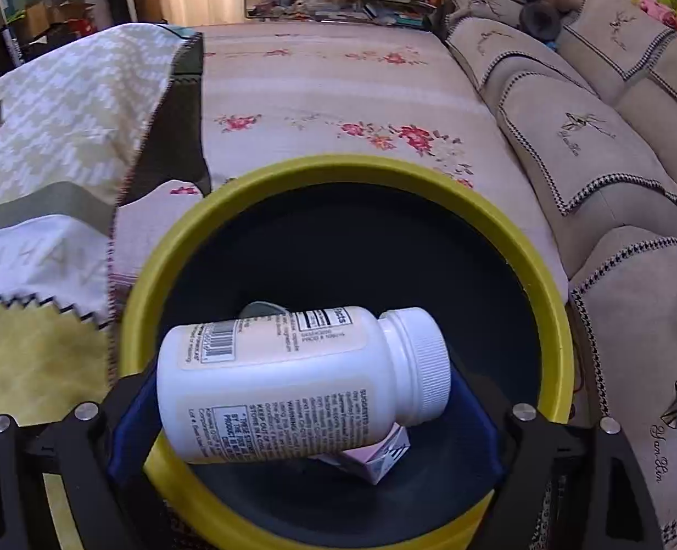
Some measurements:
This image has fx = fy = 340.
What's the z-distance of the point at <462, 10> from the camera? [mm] 1293
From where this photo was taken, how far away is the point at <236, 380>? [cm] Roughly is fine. 8
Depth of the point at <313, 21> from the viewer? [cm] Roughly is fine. 172
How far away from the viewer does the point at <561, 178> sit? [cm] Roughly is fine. 72
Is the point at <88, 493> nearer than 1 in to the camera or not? no
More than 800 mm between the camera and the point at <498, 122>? yes
